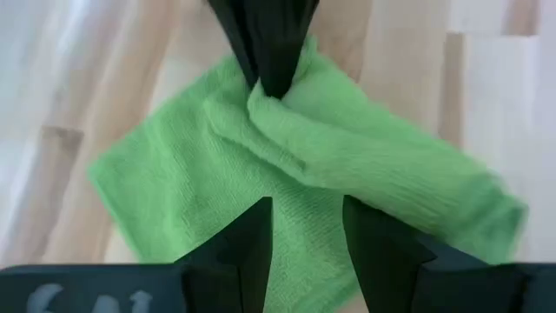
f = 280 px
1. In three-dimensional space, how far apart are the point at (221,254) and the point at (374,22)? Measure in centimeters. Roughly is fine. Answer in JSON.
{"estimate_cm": 17}
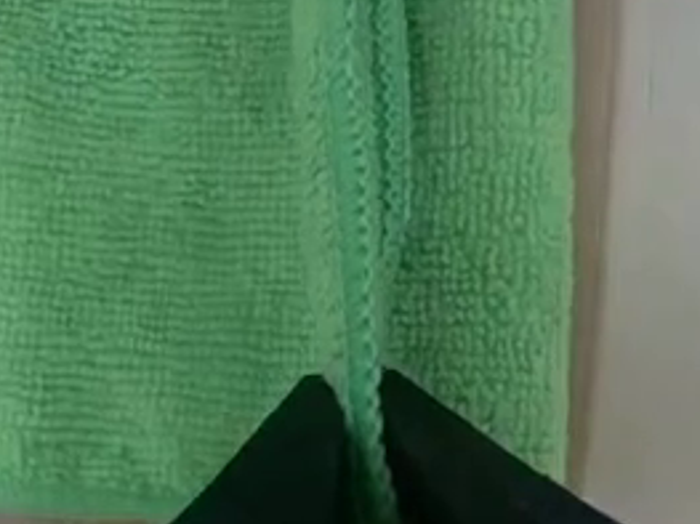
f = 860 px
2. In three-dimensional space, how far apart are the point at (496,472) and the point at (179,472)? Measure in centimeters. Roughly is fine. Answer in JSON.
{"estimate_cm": 7}
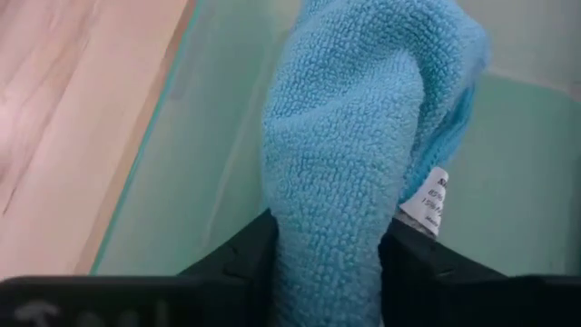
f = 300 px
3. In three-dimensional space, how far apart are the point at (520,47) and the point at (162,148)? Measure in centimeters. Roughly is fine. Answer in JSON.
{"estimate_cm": 19}
